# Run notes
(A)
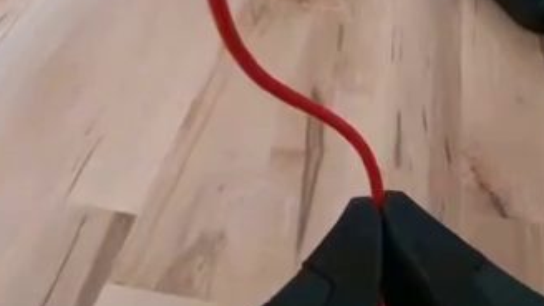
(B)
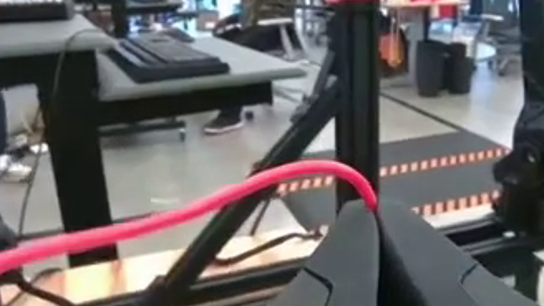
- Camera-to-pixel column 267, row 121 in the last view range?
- Pixel column 267, row 121 in the last view sits about 397 cm away.
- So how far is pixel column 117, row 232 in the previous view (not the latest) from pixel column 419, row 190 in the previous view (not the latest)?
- About 13 cm apart.
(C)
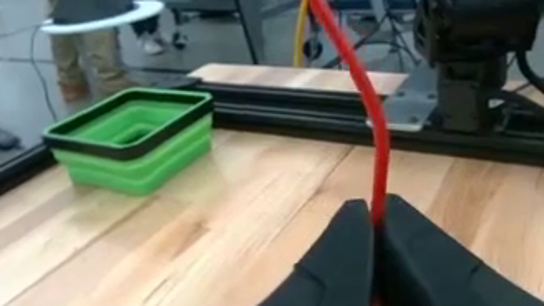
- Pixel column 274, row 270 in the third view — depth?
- Roughly 35 cm from the viewpoint.
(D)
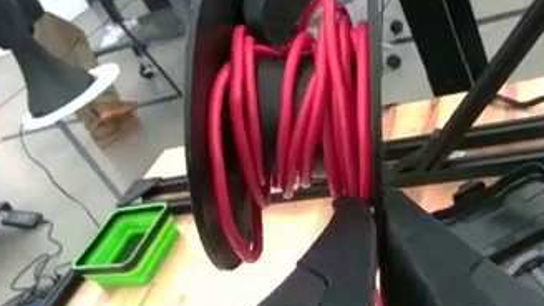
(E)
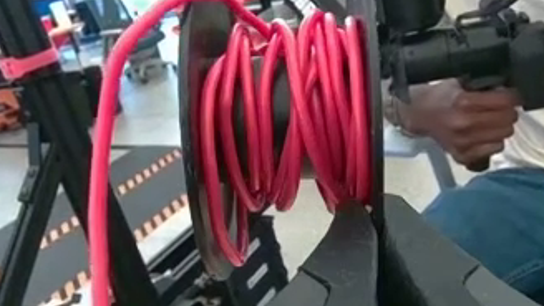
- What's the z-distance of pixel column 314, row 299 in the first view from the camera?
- That's 6 cm.
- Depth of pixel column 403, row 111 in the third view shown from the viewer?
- Roughly 47 cm from the viewpoint.
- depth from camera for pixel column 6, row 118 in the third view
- It's about 284 cm away.
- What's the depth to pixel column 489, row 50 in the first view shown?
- Around 30 cm.
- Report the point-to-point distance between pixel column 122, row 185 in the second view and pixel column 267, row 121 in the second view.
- Roughly 133 cm in a straight line.
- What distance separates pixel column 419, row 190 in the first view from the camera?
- Roughly 24 cm.
